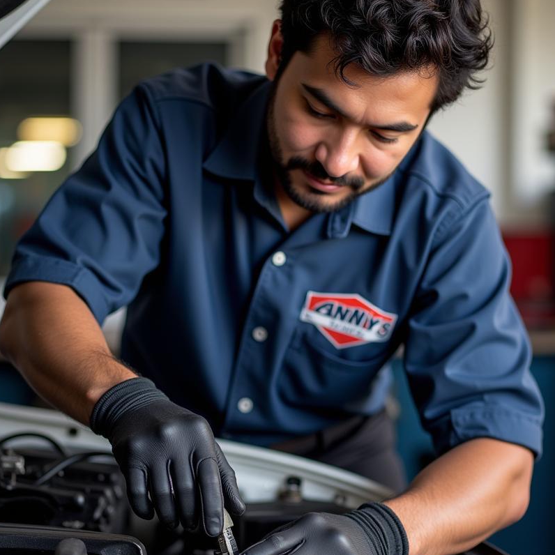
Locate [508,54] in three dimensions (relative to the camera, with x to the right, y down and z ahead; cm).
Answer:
(125, -121, 467)

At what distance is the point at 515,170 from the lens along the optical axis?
4.59m

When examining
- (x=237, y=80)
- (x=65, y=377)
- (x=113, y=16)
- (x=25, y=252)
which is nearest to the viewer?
(x=65, y=377)

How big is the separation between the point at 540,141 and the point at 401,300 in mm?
3525

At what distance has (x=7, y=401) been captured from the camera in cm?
293

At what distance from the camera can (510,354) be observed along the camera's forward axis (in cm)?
131

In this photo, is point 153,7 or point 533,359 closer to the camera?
point 533,359

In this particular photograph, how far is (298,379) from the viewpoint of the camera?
1426 mm

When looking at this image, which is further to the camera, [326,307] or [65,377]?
[326,307]

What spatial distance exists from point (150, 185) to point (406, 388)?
1.87 m

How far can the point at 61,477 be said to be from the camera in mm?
1137

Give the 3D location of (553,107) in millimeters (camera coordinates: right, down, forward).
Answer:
(1351, -833, 4213)

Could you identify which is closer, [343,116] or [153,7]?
[343,116]

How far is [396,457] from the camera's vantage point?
164 centimetres

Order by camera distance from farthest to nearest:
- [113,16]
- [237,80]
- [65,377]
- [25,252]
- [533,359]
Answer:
1. [113,16]
2. [533,359]
3. [237,80]
4. [25,252]
5. [65,377]

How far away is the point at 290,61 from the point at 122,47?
3.40 metres

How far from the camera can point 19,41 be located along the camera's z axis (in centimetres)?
434

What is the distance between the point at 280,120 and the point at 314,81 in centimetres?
10

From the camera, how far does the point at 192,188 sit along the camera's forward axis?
1.39 meters

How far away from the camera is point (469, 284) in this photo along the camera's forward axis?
1.33 meters

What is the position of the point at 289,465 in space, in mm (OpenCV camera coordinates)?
(17, 265, 1204)

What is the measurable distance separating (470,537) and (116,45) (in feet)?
12.5

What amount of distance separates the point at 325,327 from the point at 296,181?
0.26 m
